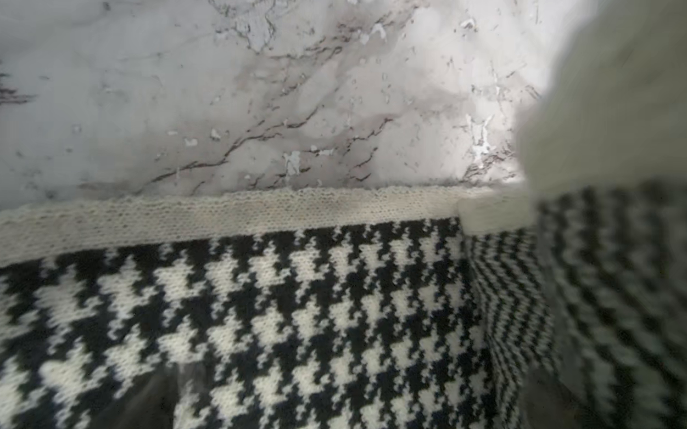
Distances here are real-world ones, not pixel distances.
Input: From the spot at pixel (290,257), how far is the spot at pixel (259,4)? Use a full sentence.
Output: The spot at pixel (290,257) and the spot at pixel (259,4) sit about 107 mm from each other.
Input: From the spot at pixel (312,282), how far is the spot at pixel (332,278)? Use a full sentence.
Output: The spot at pixel (312,282) and the spot at pixel (332,278) sit about 10 mm from each other.
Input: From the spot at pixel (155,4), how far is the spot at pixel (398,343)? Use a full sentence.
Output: The spot at pixel (155,4) and the spot at pixel (398,343) sit about 185 mm from each other.
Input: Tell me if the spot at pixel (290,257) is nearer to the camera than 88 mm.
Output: no
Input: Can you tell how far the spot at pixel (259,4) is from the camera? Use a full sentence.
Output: From the look of it, the spot at pixel (259,4) is 155 mm from the camera.
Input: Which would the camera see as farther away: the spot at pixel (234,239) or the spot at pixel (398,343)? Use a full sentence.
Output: Between the spot at pixel (234,239) and the spot at pixel (398,343), the object deeper in the scene is the spot at pixel (398,343).
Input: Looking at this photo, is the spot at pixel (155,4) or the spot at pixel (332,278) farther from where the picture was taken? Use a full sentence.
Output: Of the spot at pixel (155,4) and the spot at pixel (332,278), the one sitting further away is the spot at pixel (332,278).
